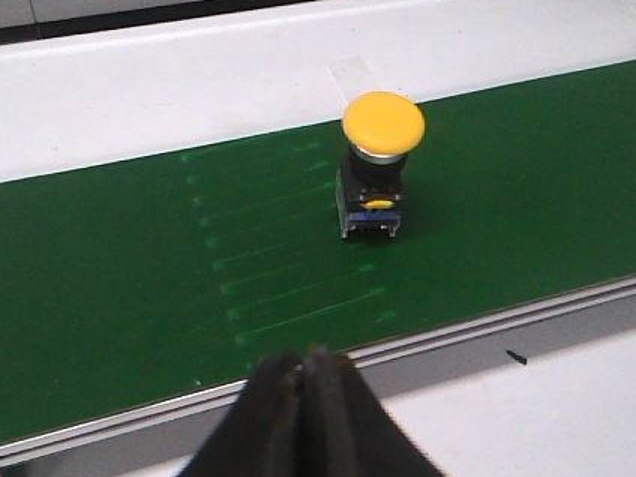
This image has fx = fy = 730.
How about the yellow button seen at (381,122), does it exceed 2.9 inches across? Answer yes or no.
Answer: no
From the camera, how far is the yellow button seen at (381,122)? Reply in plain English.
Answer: The camera is separated from the yellow button seen at (381,122) by 33.6 centimetres.
